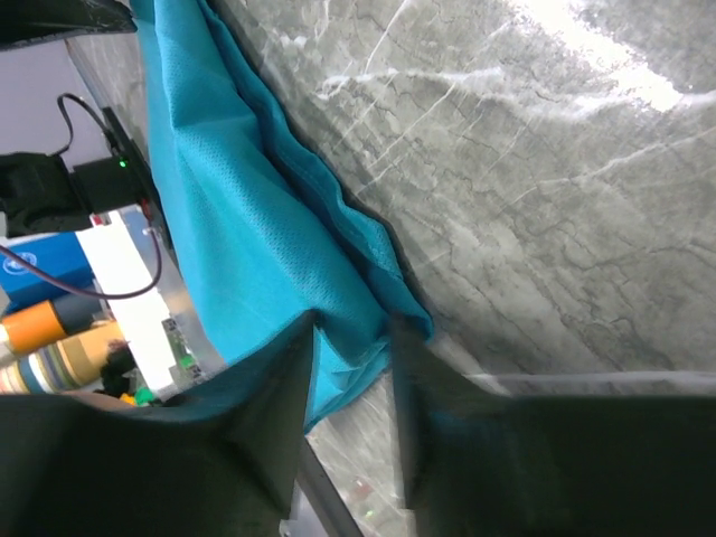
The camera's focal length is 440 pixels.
Q: What's the distance from the claw tips to the teal cloth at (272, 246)?
A: 38 mm
